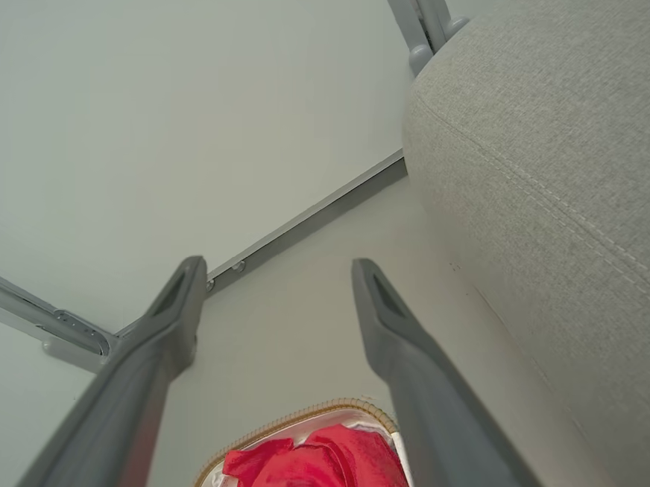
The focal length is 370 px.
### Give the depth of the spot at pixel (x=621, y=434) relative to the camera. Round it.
9in

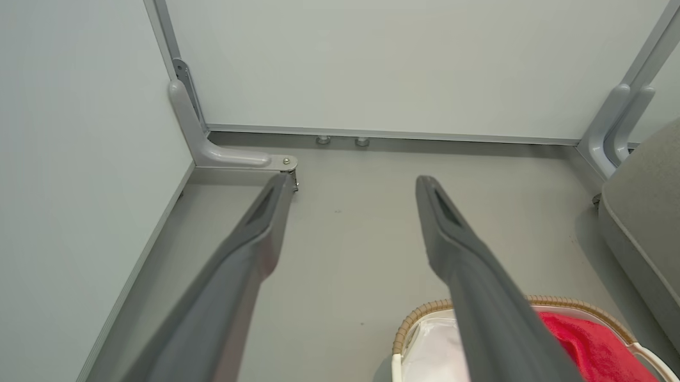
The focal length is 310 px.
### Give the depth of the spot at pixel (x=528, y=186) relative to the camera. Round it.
27in

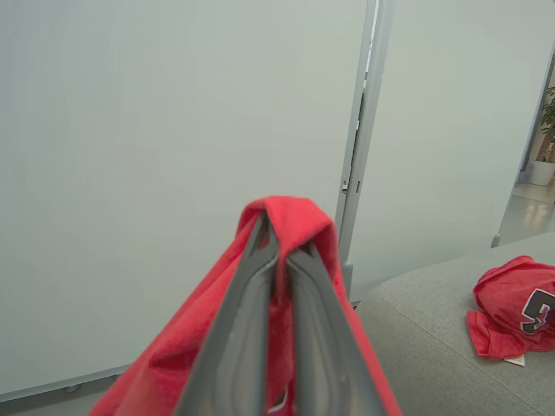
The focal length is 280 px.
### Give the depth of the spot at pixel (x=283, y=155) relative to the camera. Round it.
25in

